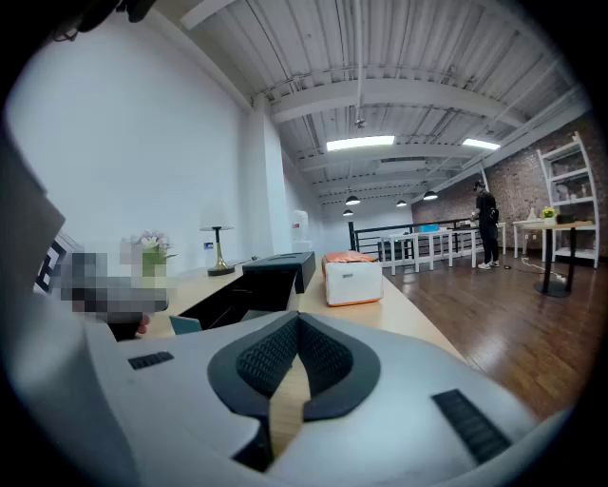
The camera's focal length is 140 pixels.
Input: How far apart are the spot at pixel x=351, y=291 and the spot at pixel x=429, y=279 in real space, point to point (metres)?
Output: 2.536 m
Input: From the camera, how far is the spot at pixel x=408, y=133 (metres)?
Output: 2.160 m
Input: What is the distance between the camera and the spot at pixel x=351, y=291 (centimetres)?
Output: 21.9 cm
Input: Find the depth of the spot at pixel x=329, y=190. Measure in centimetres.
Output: 448.7 cm
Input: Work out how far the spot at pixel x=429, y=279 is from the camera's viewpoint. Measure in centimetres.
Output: 180.3 cm
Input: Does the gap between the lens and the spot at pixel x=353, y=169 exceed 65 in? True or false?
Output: true
